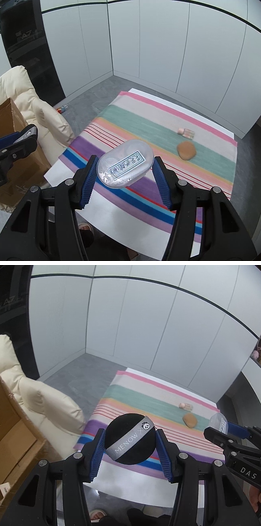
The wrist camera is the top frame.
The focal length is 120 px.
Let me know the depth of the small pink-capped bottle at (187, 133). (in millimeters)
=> 397 mm
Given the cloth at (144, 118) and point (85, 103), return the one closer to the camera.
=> the cloth at (144, 118)
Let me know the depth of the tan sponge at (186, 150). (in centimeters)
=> 36.1 cm
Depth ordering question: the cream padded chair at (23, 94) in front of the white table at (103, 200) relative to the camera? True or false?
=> false
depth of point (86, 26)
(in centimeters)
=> 84.5 cm
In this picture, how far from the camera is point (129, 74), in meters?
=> 1.425 m
